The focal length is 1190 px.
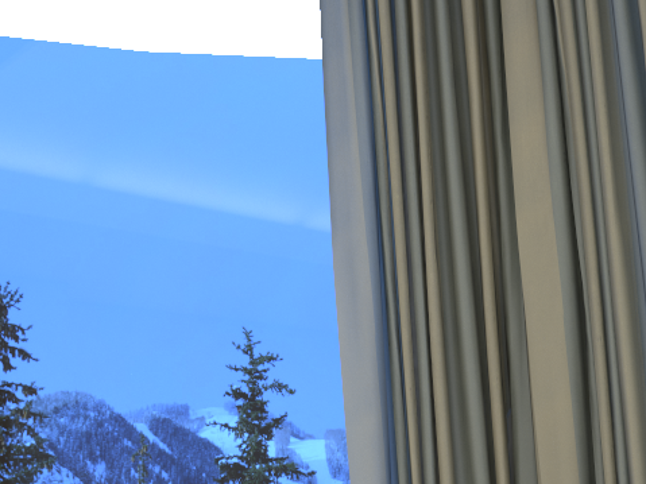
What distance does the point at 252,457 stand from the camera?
5.36 ft

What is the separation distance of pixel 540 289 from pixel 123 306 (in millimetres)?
602

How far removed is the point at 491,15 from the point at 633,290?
1.45ft

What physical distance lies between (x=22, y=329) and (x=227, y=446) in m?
0.34

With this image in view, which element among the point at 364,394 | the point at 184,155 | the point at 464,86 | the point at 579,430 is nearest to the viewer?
the point at 579,430

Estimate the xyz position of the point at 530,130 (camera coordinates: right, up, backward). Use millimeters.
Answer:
(263, 140, -1528)

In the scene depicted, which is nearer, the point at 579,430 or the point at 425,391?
the point at 579,430

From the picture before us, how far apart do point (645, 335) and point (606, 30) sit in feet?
1.25

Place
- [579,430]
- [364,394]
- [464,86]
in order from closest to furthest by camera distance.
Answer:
1. [579,430]
2. [364,394]
3. [464,86]

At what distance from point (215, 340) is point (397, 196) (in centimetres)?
33

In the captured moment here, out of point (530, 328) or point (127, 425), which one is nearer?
point (530, 328)

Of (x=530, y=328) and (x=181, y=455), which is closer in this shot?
(x=530, y=328)

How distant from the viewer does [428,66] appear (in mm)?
1643

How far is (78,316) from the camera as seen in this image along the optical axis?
1716 mm

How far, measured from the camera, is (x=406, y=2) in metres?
1.65

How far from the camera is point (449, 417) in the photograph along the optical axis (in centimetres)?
150

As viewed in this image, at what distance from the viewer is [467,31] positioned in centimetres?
162

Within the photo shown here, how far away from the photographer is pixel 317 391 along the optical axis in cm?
165

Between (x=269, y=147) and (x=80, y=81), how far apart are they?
0.30 meters

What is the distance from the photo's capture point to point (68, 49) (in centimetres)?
182

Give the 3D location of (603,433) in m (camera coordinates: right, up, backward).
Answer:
(0.33, -0.22, -1.38)

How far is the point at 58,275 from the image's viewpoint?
1.74 meters

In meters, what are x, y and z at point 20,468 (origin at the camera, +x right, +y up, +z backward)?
(-0.42, -0.32, -1.67)
